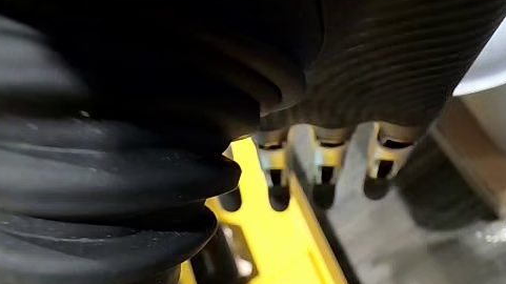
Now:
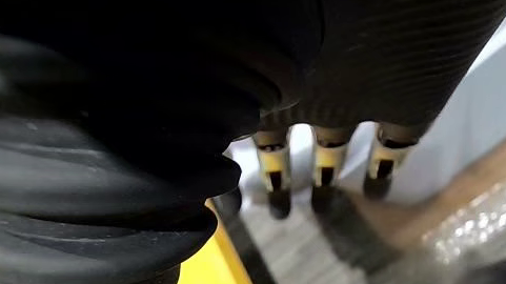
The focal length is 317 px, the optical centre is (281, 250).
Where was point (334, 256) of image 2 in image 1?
[410, 221]
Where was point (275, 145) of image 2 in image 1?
on the gripper
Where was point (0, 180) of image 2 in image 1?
on the gripper
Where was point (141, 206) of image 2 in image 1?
on the gripper
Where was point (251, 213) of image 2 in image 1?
hidden
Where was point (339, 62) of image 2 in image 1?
on the gripper
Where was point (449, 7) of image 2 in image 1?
on the gripper
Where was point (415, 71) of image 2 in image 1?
on the gripper
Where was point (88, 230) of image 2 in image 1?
on the gripper
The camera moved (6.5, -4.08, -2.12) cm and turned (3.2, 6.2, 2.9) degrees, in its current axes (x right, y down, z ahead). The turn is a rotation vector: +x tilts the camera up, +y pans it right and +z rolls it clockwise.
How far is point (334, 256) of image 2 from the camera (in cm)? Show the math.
Same point in image 1: (410, 221)
Lens distortion: small
With the camera's turn undone = (410, 221) rotated by (-3.2, -6.2, -2.9) degrees = (370, 234)
Parallax in x = 370 − 334 = 36 px
Pixels from centre = 370 − 281 = 89 px
Depth = (focal length × move right − pixels from centre × move ahead) ÷ parallax = (317 × 6.5 − 89 × (-2.12)) ÷ 36 = (2060.5 − (-188.68)) ÷ 36 = 2249.18 ÷ 36 = 62.5 cm
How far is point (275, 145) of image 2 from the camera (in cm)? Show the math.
Same point in image 1: it moves with the camera, so can't triangulate
Depth by eye ≈ 17.1 cm
